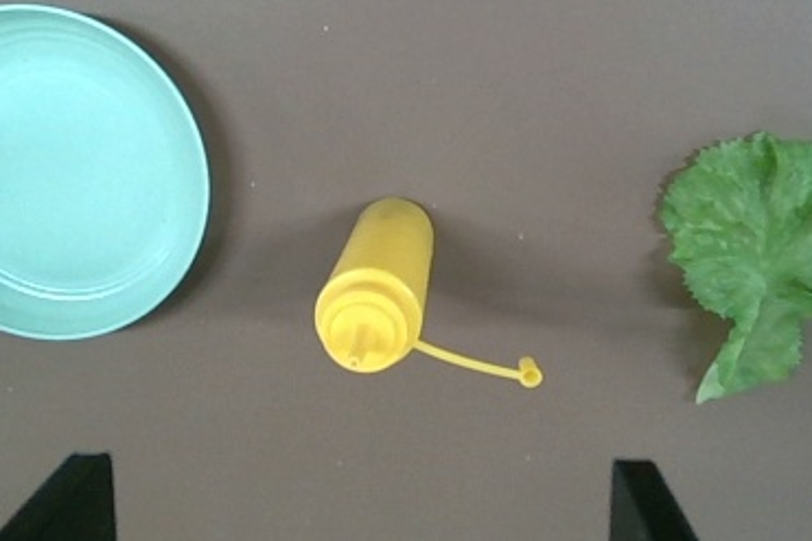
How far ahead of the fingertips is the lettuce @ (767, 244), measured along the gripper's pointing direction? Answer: 12.7 in
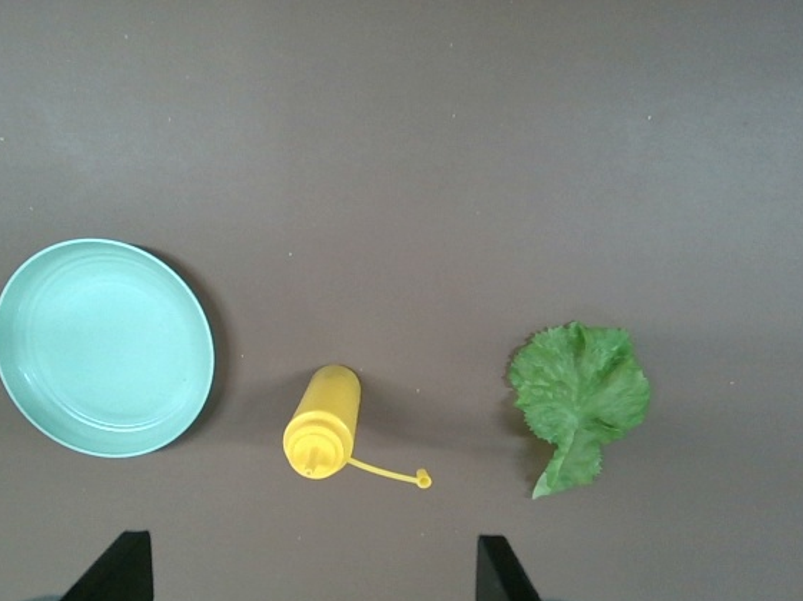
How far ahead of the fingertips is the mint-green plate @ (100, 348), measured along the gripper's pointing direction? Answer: 13.7 in
